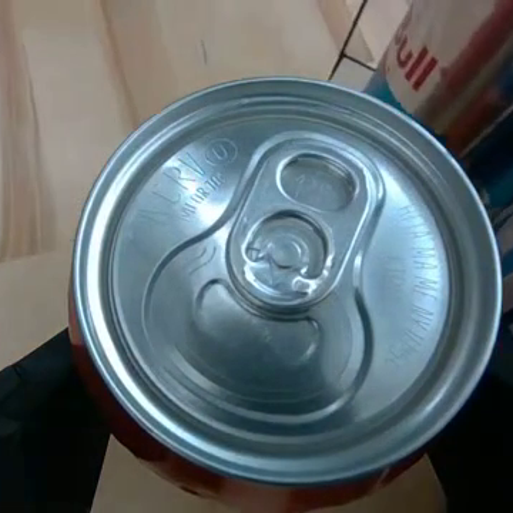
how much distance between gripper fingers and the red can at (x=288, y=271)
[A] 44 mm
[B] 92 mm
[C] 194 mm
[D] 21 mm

A

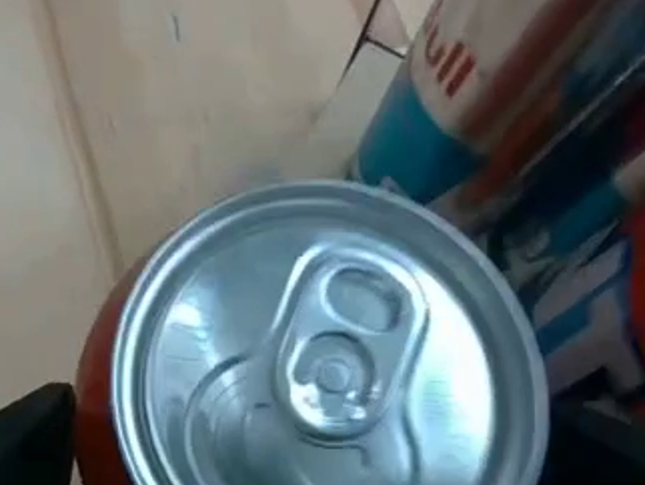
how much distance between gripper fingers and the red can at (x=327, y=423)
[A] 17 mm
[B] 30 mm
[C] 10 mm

B

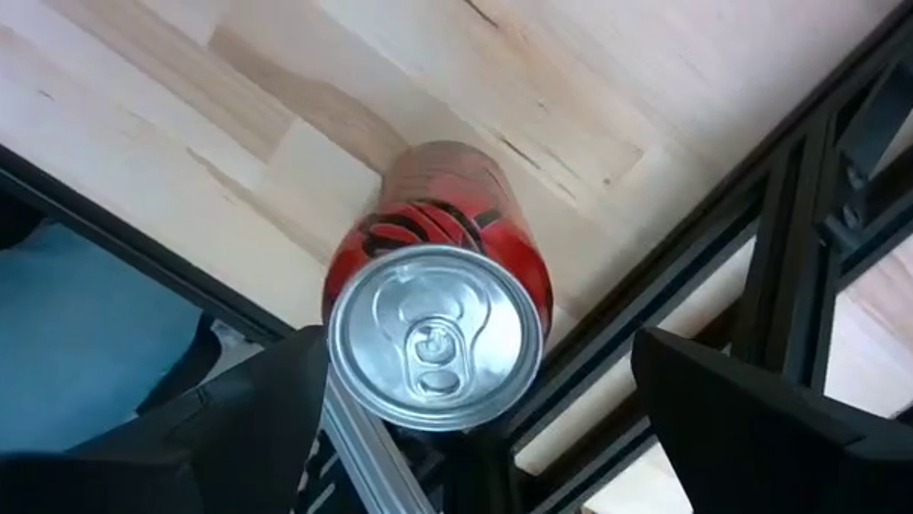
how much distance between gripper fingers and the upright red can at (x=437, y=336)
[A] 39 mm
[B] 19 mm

B

